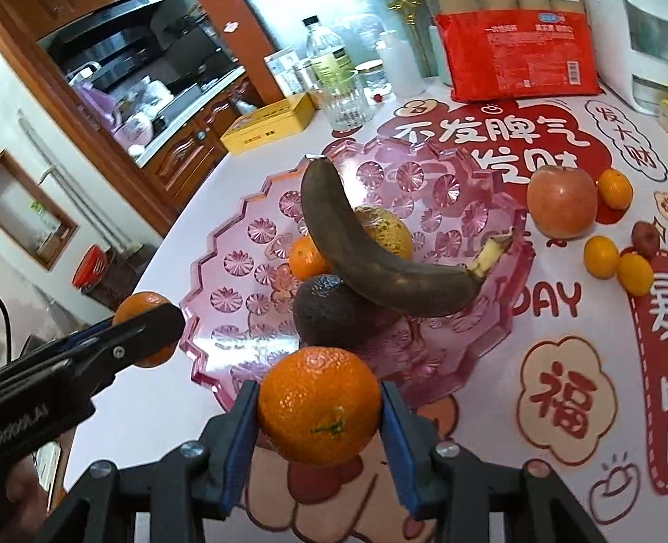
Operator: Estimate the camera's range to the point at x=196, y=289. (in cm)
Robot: It's 26.7 centimeters away.
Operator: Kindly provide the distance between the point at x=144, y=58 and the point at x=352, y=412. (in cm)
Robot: Roughly 248.6 centimeters in a straight line.
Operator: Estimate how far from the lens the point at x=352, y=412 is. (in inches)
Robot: I'd estimate 3.8 inches.
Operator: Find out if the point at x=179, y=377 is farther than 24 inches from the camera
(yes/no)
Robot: no
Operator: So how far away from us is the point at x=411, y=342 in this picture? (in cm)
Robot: Around 22.8 centimeters.
